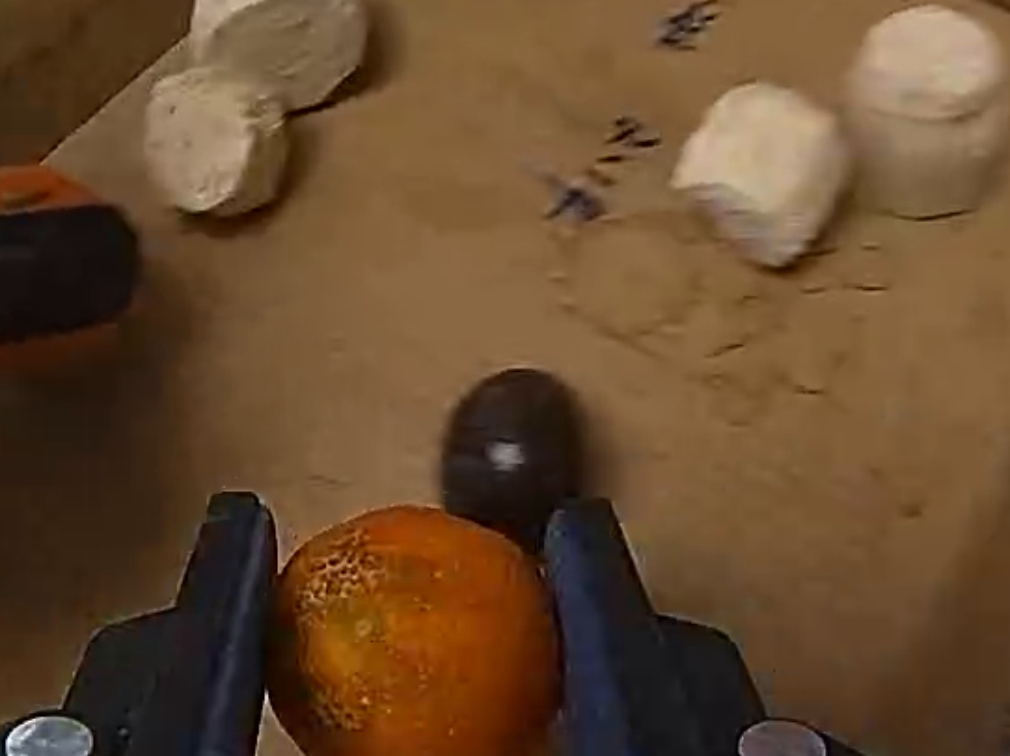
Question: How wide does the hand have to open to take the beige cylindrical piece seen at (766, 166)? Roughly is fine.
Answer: I'd say 26 mm.

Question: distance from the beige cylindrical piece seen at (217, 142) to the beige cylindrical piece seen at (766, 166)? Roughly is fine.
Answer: About 94 mm.

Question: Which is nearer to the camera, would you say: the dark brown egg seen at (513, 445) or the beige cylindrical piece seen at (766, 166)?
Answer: That's the dark brown egg.

